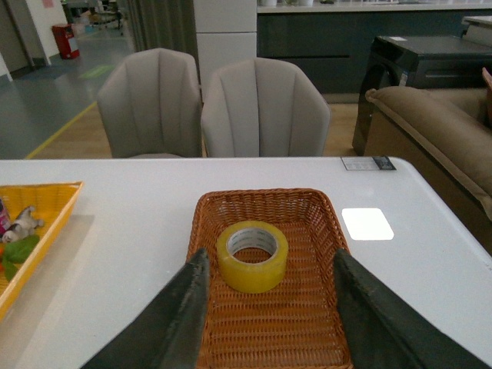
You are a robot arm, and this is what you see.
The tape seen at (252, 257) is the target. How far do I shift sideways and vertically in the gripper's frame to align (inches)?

0.1 in right, then 11.7 in down

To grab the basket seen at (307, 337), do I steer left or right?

right

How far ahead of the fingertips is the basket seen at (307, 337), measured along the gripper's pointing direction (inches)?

7.0 in

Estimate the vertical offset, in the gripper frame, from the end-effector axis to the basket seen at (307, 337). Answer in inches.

12.2 in down

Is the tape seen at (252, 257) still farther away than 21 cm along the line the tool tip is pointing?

yes

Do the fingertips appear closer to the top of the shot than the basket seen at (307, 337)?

yes

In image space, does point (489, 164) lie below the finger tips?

no

